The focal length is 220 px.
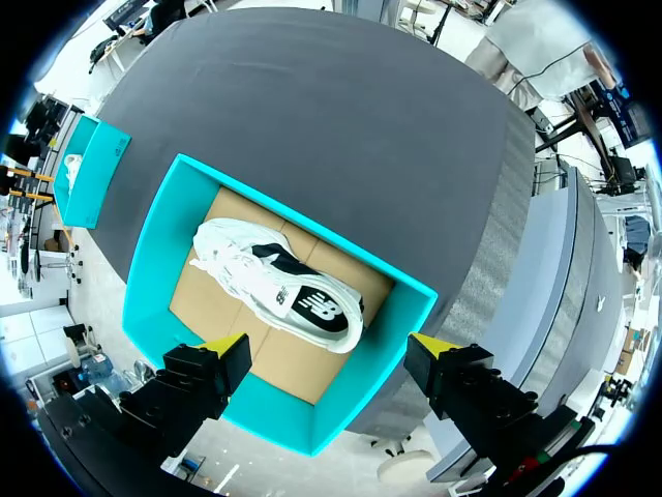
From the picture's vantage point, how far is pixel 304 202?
36.1cm

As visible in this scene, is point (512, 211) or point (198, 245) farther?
point (512, 211)

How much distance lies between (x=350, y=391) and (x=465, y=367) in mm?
253

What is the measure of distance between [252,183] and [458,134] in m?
0.44

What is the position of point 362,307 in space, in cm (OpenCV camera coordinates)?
(5.4, 8.6, 34.5)

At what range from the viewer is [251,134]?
362 millimetres

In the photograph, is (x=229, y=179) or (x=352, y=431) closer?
(x=229, y=179)

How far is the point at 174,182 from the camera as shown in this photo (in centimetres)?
23.7

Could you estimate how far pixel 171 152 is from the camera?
1.193 feet

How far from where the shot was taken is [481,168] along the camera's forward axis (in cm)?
35.8

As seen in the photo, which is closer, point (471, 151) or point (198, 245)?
point (198, 245)

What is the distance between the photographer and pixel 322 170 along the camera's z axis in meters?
0.36

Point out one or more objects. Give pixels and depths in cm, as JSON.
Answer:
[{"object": "shoe", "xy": [280, 295], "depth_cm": 26.1}]

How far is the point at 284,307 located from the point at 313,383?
202 millimetres

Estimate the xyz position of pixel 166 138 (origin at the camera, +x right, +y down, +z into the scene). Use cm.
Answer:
(-39.6, -28.0, 36.4)

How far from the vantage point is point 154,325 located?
11.38 inches

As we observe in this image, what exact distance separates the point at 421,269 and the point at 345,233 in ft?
0.48

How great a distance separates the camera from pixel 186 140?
0.36m
